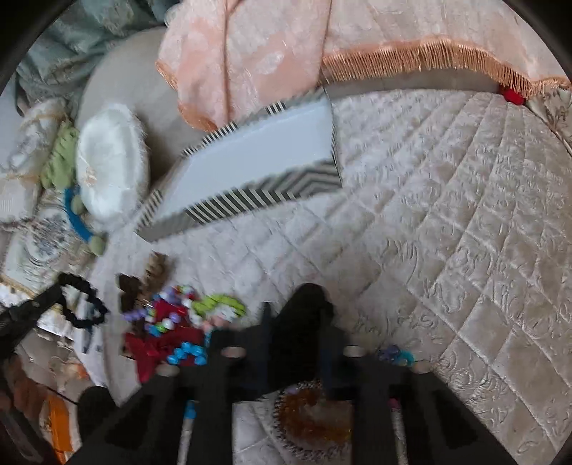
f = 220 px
Prompt: What distance separates the point at (412, 125) from the camera? Tell me briefly.
Response: The point at (412, 125) has a depth from the camera of 0.204 metres.

Prompt: In this picture, how far from the camera is the point at (257, 71)? Tell me briefly.
Response: The distance between the lens and the point at (257, 71) is 0.287 metres.

Prompt: Between the point at (242, 237) and the point at (404, 331), how far is it? Tell me briefly.
Response: The distance separating the point at (404, 331) and the point at (242, 237) is roughly 0.173 metres.

Prompt: Distance to the point at (120, 287) exceeds distance to the point at (404, 331) by how much? Tell me briefly.
Response: Measured from the camera, the point at (120, 287) sits behind the point at (404, 331) by 0.117 metres.

Prompt: Find the distance between the point at (120, 287) and the point at (356, 253). Tell me briefly.
Response: The point at (356, 253) lies at a distance from the point at (120, 287) of about 0.290 metres.

